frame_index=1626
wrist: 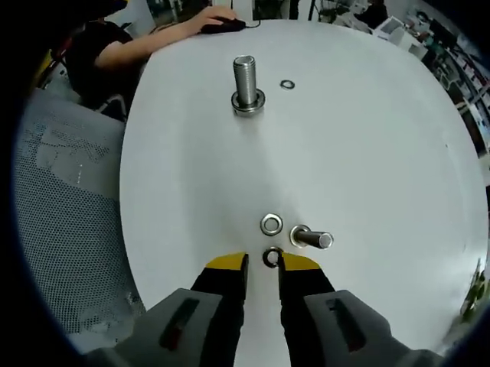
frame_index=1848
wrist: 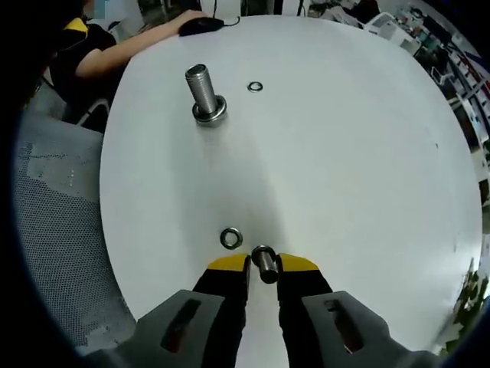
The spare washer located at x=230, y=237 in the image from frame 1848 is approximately 2.0 centimetres in width.
